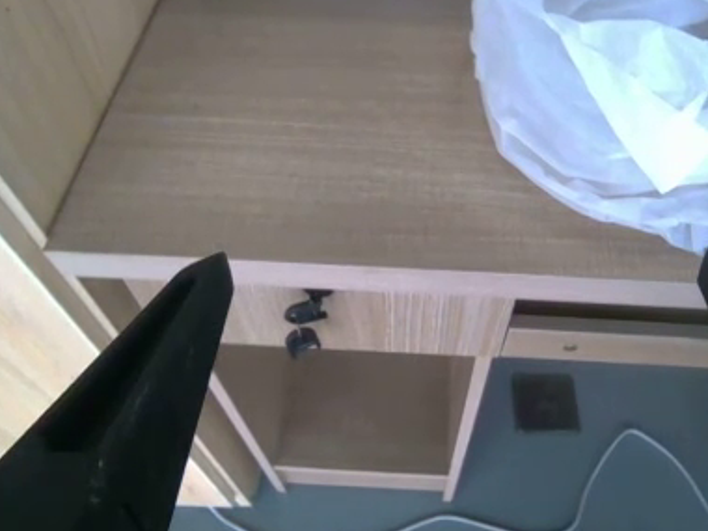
The camera sees pixel <403, 381> at a depth of 95.6 centimeters.
The camera sees the shopping bag near <651, 101> at a depth of 34.1 centimeters.
The camera sees pixel <43, 172> at a depth of 41.0 centimeters.
The camera sees pixel <381, 334> at a depth of 48.3 centimeters.
